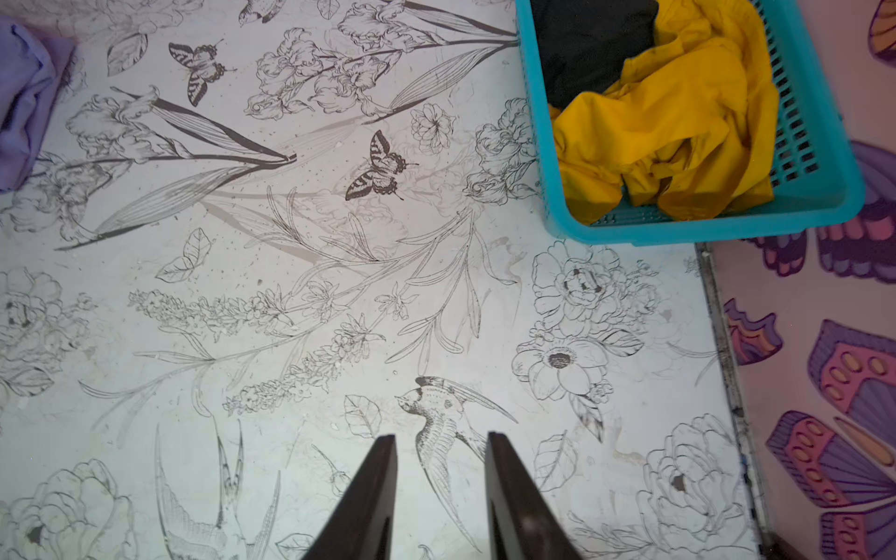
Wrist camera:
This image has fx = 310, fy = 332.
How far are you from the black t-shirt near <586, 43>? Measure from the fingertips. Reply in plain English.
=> I estimate 36.3 centimetres.
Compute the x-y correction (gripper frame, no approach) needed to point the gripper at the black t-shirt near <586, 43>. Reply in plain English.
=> The gripper should go 13.9 centimetres right and 13.9 centimetres up.
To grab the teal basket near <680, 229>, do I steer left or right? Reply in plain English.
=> Right.
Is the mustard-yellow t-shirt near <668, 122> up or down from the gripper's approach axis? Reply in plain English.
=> Move the gripper up.
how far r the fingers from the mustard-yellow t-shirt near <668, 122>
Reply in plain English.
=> About 30.2 centimetres.
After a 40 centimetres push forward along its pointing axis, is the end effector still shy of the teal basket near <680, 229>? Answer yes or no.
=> no
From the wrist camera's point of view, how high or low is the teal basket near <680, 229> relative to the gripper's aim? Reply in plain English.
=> A correction of 0.6 centimetres up.
